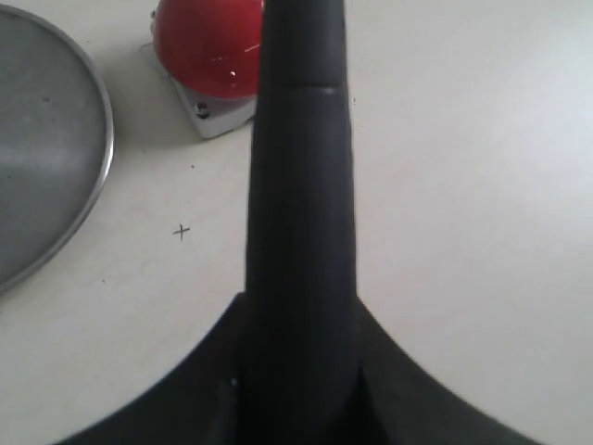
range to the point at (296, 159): 7.5 cm
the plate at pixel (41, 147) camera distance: 28.5 cm
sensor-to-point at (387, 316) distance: 27.5 cm
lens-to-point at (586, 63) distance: 34.8 cm
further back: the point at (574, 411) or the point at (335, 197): the point at (574, 411)
